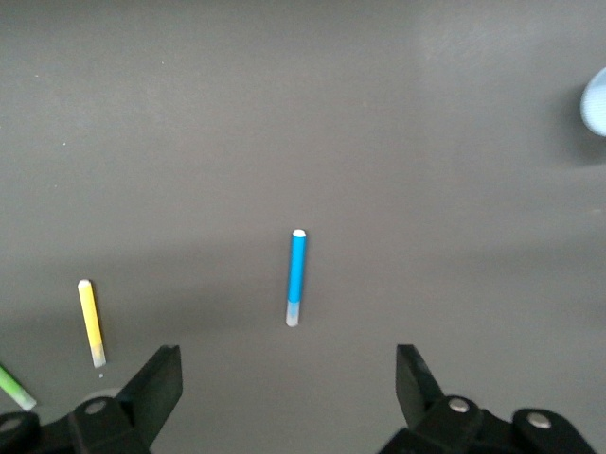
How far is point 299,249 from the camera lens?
46.5cm

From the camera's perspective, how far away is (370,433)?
54.6 cm

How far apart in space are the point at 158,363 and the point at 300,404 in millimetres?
462

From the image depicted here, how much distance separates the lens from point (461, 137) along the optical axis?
1.403ft

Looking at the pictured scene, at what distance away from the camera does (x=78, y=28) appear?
42.2cm

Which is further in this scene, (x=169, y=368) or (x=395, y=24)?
(x=395, y=24)

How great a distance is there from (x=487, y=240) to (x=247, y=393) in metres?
0.398

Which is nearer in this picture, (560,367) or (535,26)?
(535,26)

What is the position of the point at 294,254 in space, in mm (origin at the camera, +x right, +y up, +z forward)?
(-15, -34, 469)

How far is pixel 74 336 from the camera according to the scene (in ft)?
1.744

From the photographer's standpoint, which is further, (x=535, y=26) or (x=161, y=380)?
(x=535, y=26)

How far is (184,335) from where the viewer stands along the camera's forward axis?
520 millimetres

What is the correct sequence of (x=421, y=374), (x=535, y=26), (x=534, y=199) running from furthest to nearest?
(x=534, y=199) > (x=535, y=26) > (x=421, y=374)

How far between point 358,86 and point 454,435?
394 millimetres

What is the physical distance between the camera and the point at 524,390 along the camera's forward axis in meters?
0.510

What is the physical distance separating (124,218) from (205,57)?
23.0 centimetres

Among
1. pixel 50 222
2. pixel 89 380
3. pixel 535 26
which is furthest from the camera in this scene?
pixel 89 380

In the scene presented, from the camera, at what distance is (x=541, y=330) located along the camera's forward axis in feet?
1.592

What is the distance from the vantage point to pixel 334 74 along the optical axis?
0.418 m

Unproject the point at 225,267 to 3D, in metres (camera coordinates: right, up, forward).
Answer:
(-0.106, -0.052, 0.489)

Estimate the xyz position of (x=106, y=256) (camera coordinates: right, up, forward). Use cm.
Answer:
(-27.1, -3.9, 49.5)

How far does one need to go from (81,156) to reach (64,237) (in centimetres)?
11.6

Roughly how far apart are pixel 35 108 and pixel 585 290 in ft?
2.400
